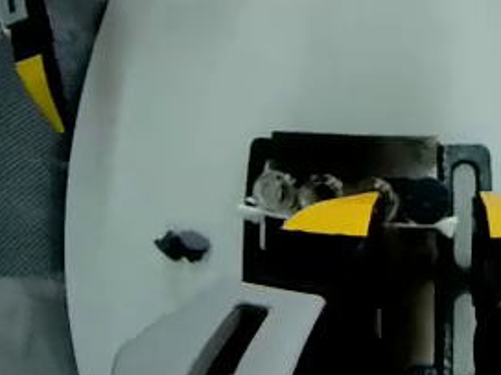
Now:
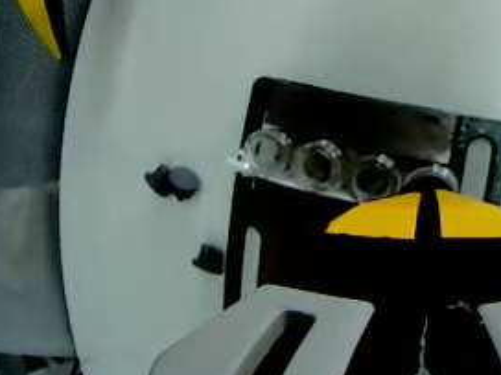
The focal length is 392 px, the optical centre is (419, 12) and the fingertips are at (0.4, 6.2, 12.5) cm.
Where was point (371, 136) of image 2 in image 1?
[364, 166]
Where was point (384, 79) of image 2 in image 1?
[366, 120]
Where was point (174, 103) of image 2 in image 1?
[175, 172]
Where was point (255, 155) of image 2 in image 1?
[262, 194]
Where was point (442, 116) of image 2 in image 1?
[425, 139]
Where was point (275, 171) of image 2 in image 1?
[283, 208]
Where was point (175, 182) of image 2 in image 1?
[186, 244]
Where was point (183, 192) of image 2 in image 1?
[194, 252]
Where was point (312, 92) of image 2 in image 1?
[305, 138]
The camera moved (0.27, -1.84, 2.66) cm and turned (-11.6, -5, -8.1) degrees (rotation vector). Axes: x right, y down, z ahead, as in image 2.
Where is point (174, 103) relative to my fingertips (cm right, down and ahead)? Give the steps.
Match in image 1: (175, 172)
Lens distortion: too large to triangulate
Estimated depth ≈ 20.3 cm
Right of the camera ≈ -15.1 cm
Down from the camera ≈ 5.7 cm
From the fingertips = (right, down, depth) - fingertips = (-15.1, 5.7, 20.3) - (0.4, 6.2, 12.5) = (-15.5, -0.5, 7.8) cm
Is that point where the fingertips would close? no
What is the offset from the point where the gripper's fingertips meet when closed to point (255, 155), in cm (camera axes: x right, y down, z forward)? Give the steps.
Match in image 1: (262, 194)
Lens distortion: too large to triangulate
Estimated depth ≈ 14.4 cm
Right of the camera ≈ -6.8 cm
Down from the camera ≈ 5.9 cm
From the fingertips = (right, down, depth) - fingertips = (-6.8, 5.9, 14.4) - (0.4, 6.2, 12.5) = (-7.2, -0.3, 1.9) cm
Is that point where the fingertips would close? no
